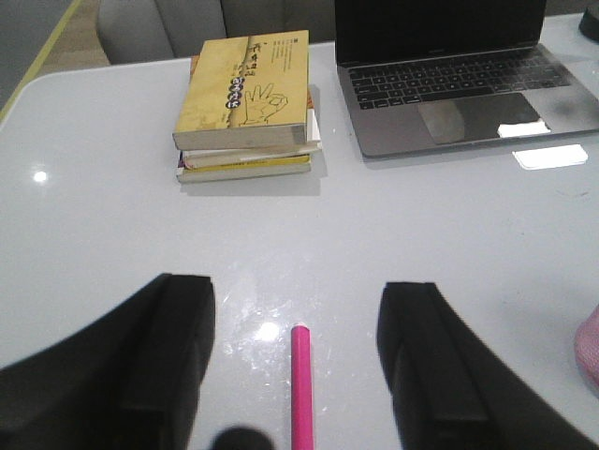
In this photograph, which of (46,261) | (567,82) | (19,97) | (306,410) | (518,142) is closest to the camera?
(306,410)

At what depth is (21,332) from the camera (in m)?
0.409

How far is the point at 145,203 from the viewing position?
1.678ft

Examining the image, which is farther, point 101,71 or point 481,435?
point 101,71

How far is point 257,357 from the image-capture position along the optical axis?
376 mm

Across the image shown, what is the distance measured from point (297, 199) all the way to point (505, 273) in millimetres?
216

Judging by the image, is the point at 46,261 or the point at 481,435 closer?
the point at 481,435

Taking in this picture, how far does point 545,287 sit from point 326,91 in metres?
0.376

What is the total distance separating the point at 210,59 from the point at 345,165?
23.3 centimetres

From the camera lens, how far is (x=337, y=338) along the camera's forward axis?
0.382 m

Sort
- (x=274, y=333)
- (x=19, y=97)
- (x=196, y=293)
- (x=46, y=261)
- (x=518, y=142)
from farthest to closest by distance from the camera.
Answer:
(x=19, y=97) > (x=518, y=142) > (x=46, y=261) > (x=274, y=333) > (x=196, y=293)

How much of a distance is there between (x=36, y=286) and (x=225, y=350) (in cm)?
20.4

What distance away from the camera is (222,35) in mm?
988

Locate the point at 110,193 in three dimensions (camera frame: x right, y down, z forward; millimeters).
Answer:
(-216, -12, 527)

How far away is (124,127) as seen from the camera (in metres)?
0.617

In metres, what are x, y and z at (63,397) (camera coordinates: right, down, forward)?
(-0.033, 0.027, 0.064)

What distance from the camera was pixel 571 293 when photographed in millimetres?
395

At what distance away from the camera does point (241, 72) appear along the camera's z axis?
56.6 centimetres

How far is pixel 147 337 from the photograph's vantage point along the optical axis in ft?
0.296

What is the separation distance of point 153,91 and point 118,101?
0.165 feet

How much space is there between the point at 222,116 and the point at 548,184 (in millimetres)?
355

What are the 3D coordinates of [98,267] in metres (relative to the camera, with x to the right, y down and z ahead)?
(-0.198, 0.062, 0.453)
